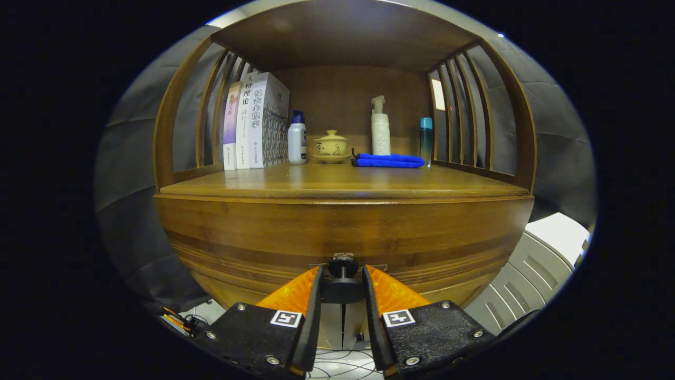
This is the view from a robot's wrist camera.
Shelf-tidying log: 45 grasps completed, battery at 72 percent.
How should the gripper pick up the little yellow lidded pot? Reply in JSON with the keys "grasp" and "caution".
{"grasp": "hold the body gently from both sides", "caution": "do not lift by the lid, as it may come off"}
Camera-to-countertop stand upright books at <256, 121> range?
~28.3 cm
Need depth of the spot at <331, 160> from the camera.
~36.0 cm
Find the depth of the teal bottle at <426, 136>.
~36.7 cm
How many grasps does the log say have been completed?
The log says 45 grasps have been completed.
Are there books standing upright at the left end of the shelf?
Yes, there are.
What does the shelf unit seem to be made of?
It seems to be made of brown, varnished wood.
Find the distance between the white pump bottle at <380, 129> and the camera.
~36.8 cm
